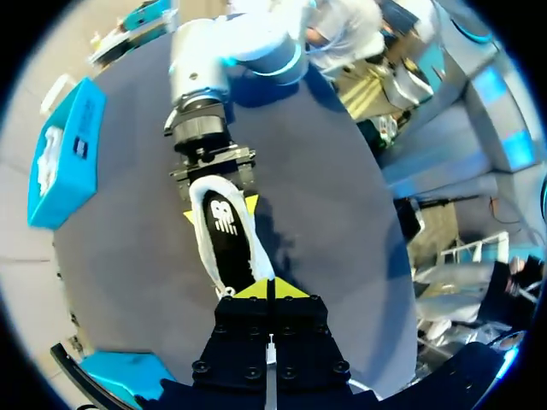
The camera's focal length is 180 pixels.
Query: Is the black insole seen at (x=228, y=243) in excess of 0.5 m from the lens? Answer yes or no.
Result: no
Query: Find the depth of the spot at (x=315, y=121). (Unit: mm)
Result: 349
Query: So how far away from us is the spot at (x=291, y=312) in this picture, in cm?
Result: 7.8
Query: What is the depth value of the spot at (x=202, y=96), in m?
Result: 0.201
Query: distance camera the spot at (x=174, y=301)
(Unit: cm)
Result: 27.6
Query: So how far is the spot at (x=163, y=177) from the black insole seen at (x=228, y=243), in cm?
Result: 19.2
